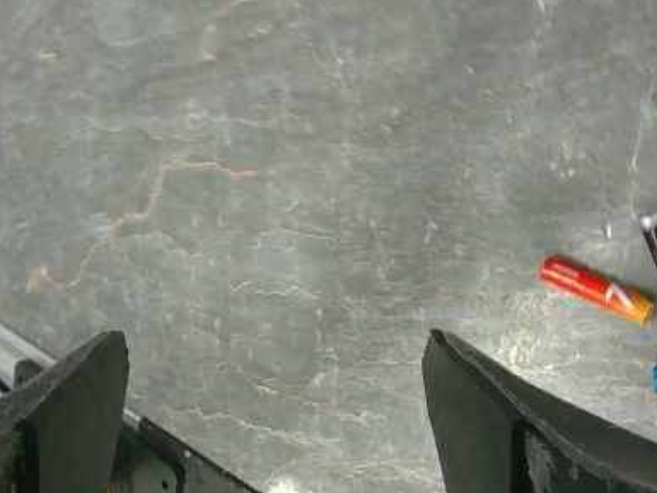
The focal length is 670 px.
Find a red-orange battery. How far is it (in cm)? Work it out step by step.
Pixel: (560, 273)
Opposite edges: (543, 263), (651, 313)
Span in pixels = sqrt((651 - 543)^2 + (313 - 263)^2) = 119 px
True span ≈ 4.3 cm
Depth = focal length * true span / span in pixels = 670 * 4.3 / 119 = 24.2 cm
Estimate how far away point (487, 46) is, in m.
0.283
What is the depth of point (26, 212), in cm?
52.8
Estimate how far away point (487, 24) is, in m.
0.283
